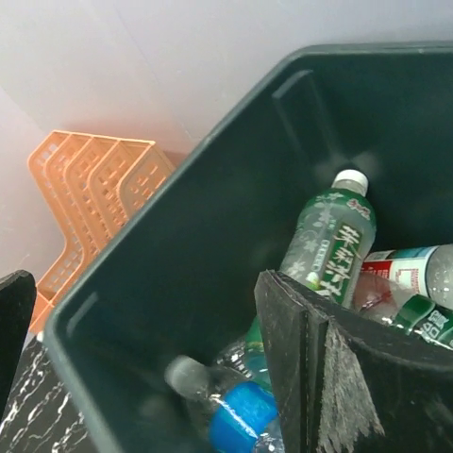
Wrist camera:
**Question:** which direction does the bin located at x=434, y=115 need to be dragged to reach the bottle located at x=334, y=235, right or left?
**Answer:** left

**Question:** When the bin located at x=434, y=115 is moved to the blue label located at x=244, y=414, does it go right or left in the photo?
**Answer:** left

**Question:** which way does the bin located at x=434, y=115 move in the image to get to the blue label, up or down?
**Answer:** down

**Question:** Moving 7 centimetres along the pointing direction, do the gripper's fingertips undershoot the bottle? Write 1 for yes and 0 for no.
**Answer:** 1

